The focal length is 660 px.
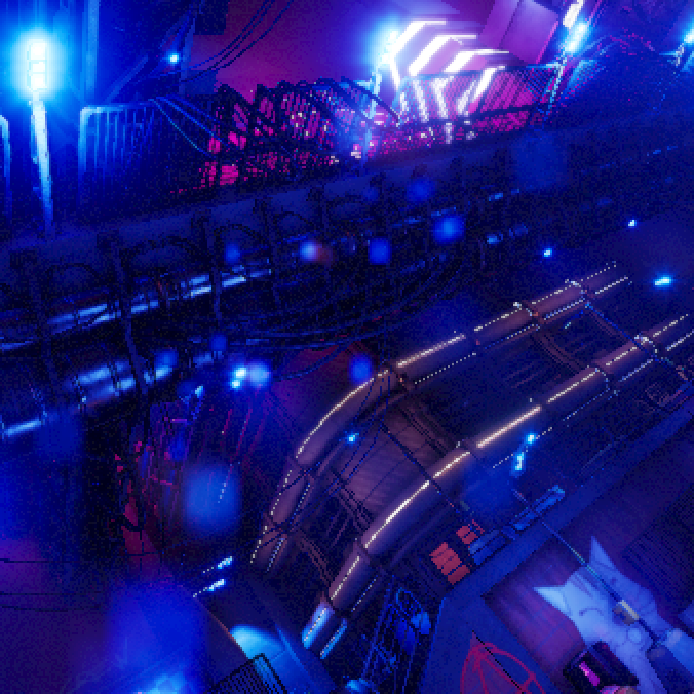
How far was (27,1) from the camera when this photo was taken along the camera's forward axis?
1247 cm

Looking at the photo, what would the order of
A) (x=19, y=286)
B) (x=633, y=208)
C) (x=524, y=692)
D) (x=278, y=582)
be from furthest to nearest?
(x=278, y=582) → (x=633, y=208) → (x=524, y=692) → (x=19, y=286)

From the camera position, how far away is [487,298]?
36.1 metres

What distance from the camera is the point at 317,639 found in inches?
1277

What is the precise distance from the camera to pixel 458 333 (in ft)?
104

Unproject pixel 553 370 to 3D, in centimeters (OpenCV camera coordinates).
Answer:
(1010, 105, 3407)

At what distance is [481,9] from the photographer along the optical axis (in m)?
53.4

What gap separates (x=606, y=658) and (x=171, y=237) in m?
13.5

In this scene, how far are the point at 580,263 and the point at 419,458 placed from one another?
21139 mm

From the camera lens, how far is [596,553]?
743 inches

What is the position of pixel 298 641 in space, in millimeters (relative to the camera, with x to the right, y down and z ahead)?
(-2572, 14452, 33470)

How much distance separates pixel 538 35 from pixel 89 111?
4130 cm

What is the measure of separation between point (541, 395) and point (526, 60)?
2620 cm

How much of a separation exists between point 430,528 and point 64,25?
20948mm

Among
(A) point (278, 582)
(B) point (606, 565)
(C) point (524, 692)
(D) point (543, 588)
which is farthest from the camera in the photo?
(A) point (278, 582)

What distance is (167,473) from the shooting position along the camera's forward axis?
105 feet

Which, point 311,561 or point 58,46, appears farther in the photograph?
point 311,561

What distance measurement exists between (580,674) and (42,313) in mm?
13524

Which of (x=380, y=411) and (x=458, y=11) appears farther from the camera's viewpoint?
(x=458, y=11)

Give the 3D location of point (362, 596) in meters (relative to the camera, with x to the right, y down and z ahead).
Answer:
(0.49, 10.55, 29.03)

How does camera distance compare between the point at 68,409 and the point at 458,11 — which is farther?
the point at 458,11

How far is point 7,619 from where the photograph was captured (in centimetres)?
2492

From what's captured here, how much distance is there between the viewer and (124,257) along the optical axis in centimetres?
1196
